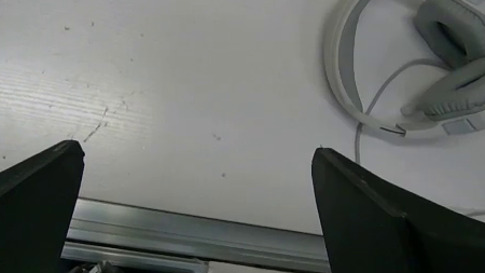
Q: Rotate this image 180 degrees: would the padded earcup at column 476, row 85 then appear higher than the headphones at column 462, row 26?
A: yes
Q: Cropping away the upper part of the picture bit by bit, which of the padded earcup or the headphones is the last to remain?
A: the padded earcup
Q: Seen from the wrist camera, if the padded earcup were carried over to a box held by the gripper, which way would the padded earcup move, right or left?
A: left
